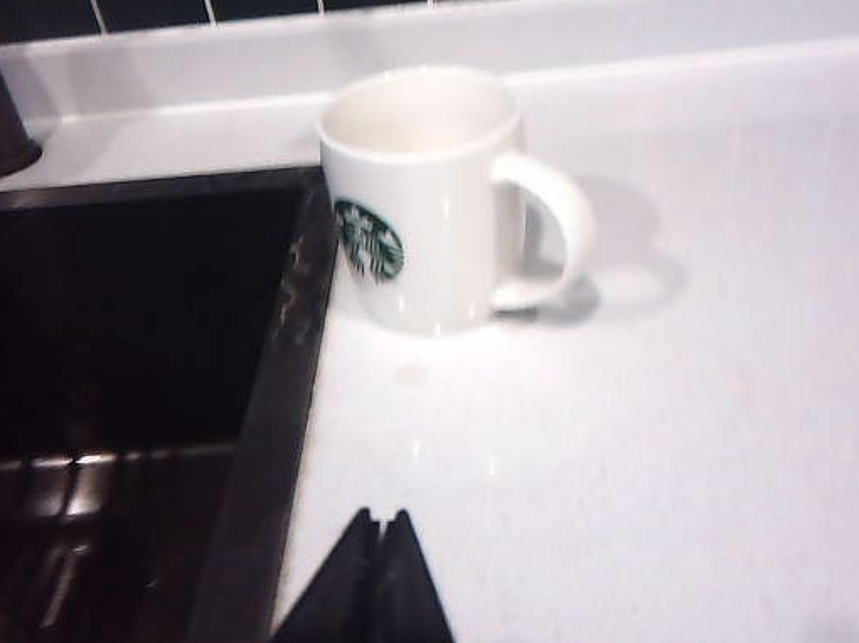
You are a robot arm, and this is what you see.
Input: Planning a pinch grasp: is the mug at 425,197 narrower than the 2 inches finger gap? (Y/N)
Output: N
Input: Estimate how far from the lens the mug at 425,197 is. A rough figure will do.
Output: 29 centimeters
